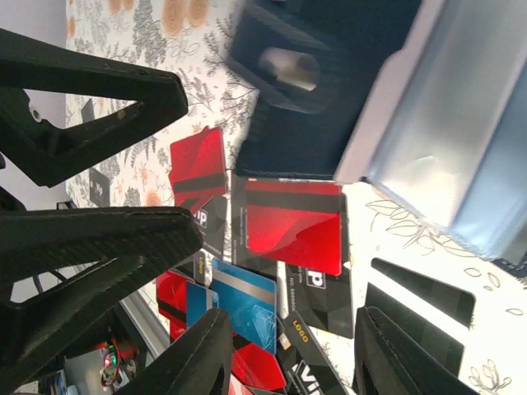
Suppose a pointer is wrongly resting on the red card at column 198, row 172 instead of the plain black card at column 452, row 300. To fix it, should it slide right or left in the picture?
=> right
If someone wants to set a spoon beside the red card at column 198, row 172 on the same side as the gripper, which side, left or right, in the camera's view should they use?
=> right
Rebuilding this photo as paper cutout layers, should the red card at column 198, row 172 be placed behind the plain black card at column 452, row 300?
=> yes
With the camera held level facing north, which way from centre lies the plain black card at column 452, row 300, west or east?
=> east
